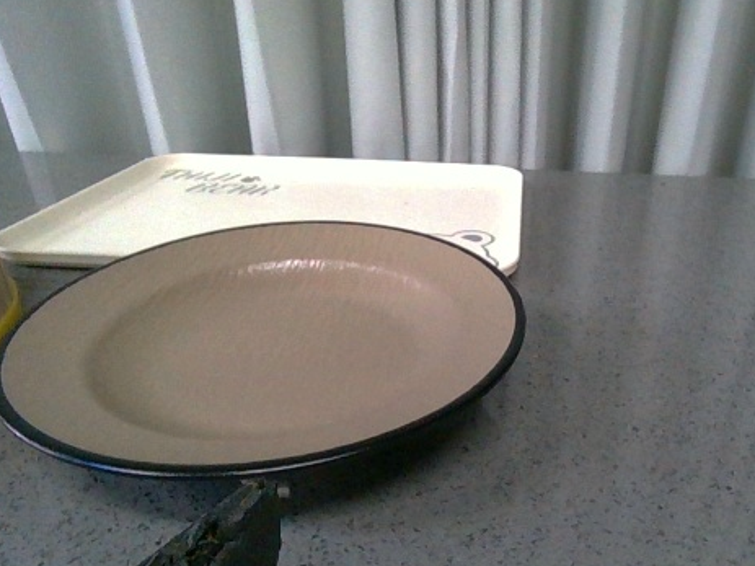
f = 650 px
Give me the fingertip distance to the plate @ column 271, row 346.
A) 55.2 cm
B) 11.6 cm
C) 5.3 cm
D) 25.2 cm

D

